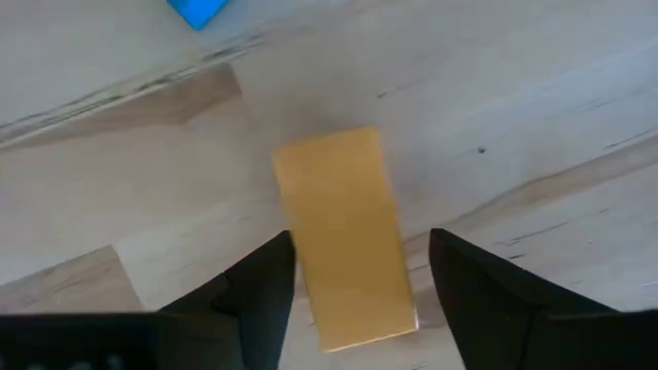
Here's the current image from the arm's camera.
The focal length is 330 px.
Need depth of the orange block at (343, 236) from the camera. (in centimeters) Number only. 9.7
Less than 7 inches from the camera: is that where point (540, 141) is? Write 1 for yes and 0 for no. 1
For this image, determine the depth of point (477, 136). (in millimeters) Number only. 122
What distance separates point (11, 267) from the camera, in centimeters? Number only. 11.7
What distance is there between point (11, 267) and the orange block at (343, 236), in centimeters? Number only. 12.0
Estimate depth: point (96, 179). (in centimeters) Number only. 11.6
